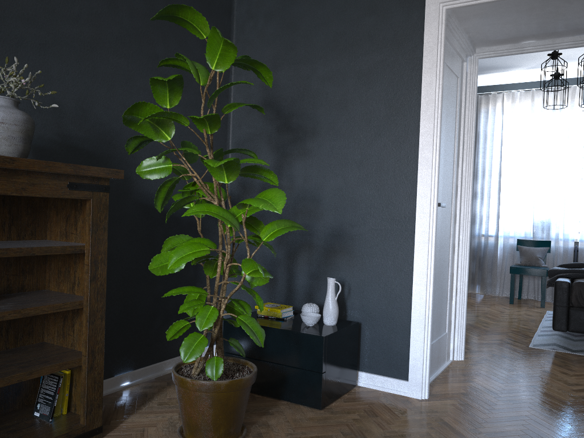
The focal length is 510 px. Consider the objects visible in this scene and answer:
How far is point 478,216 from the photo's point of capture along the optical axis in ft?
23.3

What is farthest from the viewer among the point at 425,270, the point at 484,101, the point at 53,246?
the point at 484,101

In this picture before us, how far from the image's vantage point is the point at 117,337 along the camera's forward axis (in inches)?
110

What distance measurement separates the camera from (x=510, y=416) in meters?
2.63

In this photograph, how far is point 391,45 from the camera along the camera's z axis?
2.95 meters

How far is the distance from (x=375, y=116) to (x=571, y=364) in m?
2.34

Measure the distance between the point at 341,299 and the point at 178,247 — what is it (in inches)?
52.0

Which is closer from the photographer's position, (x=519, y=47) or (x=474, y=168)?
(x=519, y=47)

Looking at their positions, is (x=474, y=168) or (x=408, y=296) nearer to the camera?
(x=408, y=296)

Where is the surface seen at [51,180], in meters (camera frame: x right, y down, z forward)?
(-0.92, -0.18, 1.94)

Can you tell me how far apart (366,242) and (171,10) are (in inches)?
64.7

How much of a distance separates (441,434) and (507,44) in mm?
2601

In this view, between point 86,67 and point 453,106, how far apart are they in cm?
228

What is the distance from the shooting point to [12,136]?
6.10 feet

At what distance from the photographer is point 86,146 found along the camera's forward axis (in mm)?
2554

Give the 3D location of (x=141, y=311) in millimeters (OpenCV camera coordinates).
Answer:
(-872, 489, 2922)

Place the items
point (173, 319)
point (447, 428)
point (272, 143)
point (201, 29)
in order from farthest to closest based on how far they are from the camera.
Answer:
point (272, 143) → point (173, 319) → point (447, 428) → point (201, 29)

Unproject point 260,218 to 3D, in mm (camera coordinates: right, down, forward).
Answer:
(-214, -60, 3423)

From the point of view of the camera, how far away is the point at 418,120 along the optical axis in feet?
9.41

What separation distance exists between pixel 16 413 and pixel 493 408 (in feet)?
7.77

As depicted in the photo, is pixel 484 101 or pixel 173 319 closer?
pixel 173 319

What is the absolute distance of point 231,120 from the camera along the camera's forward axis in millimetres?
3542

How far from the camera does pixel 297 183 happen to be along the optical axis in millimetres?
3273
